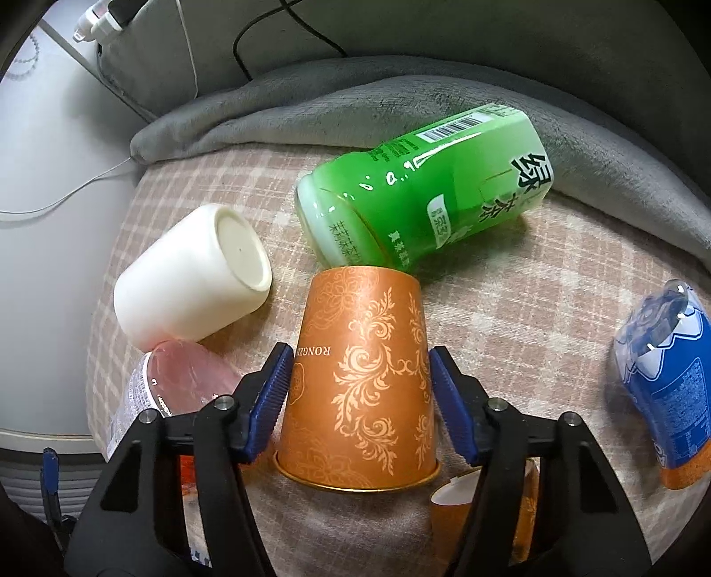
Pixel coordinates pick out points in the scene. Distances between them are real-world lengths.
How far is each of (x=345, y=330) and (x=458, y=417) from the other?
4.9 centimetres

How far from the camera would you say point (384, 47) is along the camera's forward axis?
138mm

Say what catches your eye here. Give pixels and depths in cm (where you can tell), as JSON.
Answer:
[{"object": "white cup", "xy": [191, 284], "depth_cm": 12.2}, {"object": "blue bottle", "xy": [667, 386]}, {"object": "green bottle", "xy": [422, 191], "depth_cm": 10.4}, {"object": "grey blanket roll", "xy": [445, 107], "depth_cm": 13.2}]

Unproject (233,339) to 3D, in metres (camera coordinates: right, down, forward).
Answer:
(-0.087, 0.041, 0.177)

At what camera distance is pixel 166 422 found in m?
0.07

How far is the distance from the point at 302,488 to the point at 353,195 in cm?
17.1

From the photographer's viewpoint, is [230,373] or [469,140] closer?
[469,140]

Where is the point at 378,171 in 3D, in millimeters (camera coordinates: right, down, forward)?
(9, -45, 106)

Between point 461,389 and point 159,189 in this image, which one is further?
point 159,189

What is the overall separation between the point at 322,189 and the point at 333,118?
3.67 inches

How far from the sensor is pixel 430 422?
0.301 ft

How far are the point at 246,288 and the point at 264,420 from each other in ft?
0.25

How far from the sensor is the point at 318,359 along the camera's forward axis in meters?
0.09

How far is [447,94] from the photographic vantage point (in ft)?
0.42

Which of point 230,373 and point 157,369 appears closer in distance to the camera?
point 157,369

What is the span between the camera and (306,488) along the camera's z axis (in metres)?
0.13

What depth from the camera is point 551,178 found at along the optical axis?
0.10 metres

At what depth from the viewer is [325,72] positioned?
0.522ft
